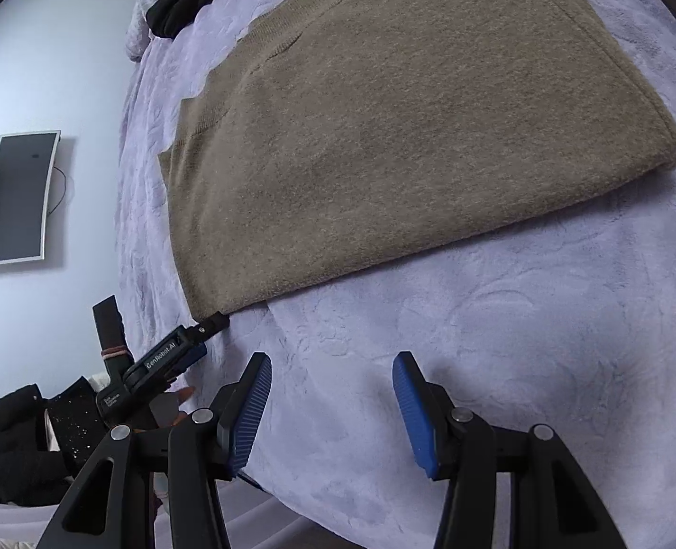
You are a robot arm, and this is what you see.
Estimate the camera's range to the spot at pixel x=416, y=250. In centimeters, please. Round it.
15 centimeters
What distance is the spot at pixel x=272, y=85 from the camera at (centimeters)? Round it.
20 centimeters
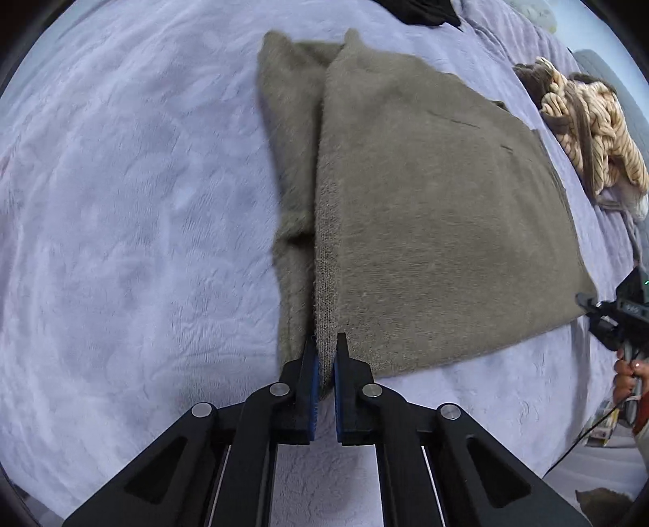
Estimate the camera's range to the spot at pixel x=133, y=279. In centimeters, please. Round it.
11 centimeters
What distance is the spot at pixel x=238, y=352 from the camera at (centimeters)? Round it.
12 centimeters
